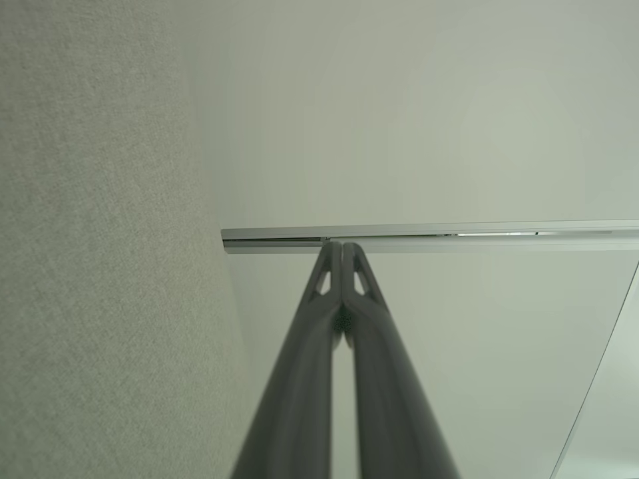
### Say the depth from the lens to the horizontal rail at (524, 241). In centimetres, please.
Around 66 centimetres.

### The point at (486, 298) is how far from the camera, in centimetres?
Close to 73 centimetres.

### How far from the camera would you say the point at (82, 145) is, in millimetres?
204 millimetres or so.

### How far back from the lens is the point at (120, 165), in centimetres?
The depth is 24 centimetres.

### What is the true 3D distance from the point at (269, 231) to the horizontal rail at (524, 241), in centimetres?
Close to 56 centimetres.

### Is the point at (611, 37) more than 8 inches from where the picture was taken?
Yes

